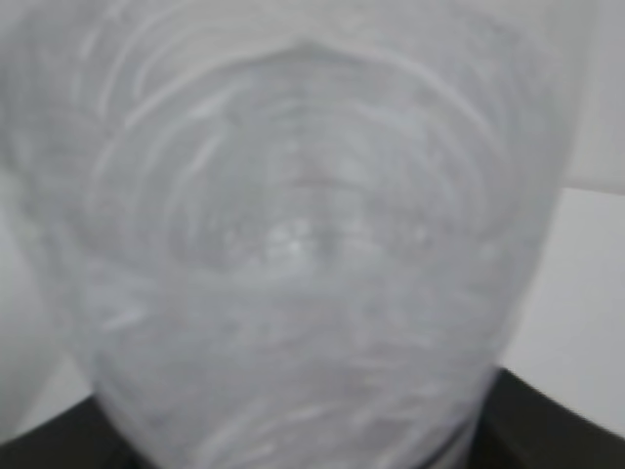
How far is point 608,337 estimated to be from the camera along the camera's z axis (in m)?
0.35

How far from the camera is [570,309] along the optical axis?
1.201ft

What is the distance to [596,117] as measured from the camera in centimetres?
40.9

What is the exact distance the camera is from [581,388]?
12.62 inches

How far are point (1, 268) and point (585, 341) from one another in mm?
425

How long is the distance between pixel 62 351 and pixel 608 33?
44.4 cm

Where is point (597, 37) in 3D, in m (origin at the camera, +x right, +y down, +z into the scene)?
(0.212, -0.134, 0.362)

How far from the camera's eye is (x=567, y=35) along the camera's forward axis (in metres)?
0.37

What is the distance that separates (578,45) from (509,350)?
0.24m

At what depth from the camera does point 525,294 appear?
0.37 metres

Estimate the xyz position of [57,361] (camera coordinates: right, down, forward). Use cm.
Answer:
(-16.3, 9.1, 30.5)

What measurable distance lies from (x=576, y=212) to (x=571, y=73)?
0.13 m

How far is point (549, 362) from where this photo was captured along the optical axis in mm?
332

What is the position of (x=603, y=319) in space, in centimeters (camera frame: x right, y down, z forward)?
(21.6, 7.7, 36.2)

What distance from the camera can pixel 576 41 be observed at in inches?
14.46

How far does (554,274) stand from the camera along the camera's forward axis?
39.0cm
